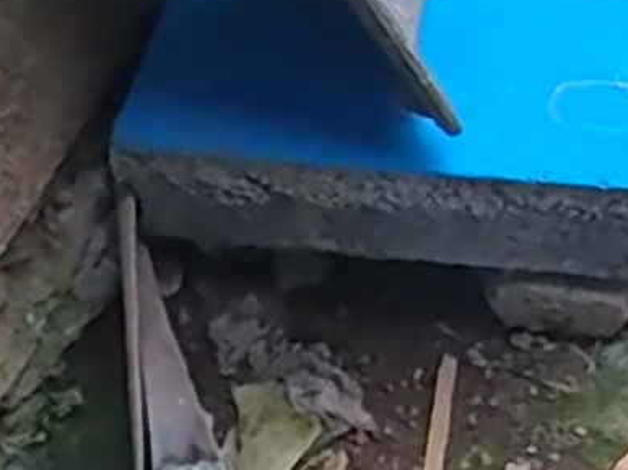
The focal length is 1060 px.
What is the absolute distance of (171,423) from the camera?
0.700 metres

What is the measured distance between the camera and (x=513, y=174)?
636mm

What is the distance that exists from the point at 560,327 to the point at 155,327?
0.277 m

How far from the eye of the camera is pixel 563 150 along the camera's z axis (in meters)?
0.647

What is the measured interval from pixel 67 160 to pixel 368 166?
20.0cm

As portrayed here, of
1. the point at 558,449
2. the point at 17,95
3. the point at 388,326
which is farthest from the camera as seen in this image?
the point at 388,326

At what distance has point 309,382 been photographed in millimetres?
734

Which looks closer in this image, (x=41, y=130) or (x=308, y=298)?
(x=41, y=130)

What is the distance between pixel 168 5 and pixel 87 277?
0.660 ft

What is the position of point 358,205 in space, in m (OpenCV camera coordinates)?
(0.029, -0.019, 0.675)

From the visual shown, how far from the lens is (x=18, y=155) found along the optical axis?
2.091ft

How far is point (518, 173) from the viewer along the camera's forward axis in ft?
2.088

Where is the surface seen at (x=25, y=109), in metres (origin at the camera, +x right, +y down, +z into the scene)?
(-0.170, -0.074, 0.638)

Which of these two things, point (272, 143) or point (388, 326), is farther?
point (388, 326)

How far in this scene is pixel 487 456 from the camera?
697mm

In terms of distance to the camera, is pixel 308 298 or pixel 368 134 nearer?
pixel 368 134

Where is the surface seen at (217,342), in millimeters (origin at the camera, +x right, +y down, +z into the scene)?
(-69, 77, 760)

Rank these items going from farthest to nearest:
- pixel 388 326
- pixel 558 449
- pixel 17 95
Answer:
pixel 388 326 > pixel 558 449 > pixel 17 95

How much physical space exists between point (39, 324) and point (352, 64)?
0.878 feet

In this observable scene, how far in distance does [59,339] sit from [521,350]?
31.7 cm

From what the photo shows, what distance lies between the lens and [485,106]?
2.207 ft

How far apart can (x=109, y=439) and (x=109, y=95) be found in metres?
0.232

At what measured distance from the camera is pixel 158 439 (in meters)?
0.694
